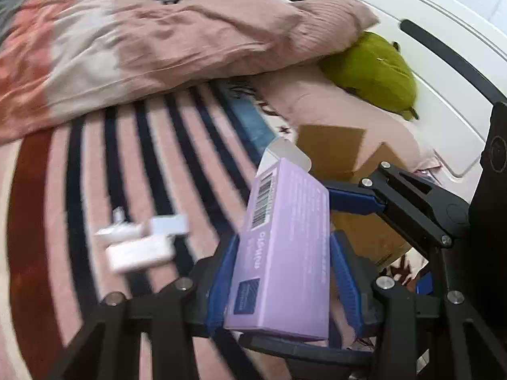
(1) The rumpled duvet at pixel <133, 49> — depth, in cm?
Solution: Depth: 36.7 cm.
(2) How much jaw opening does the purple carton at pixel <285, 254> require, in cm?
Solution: About 4.2 cm, judging by the image.
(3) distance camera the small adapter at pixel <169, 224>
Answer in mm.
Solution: It's roughly 296 mm from the lens.
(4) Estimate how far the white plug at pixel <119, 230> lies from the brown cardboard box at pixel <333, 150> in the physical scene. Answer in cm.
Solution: It's about 30.6 cm.
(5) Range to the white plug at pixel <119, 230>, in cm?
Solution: 24.6 cm, roughly.
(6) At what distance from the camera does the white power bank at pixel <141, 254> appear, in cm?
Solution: I'd estimate 23.5 cm.
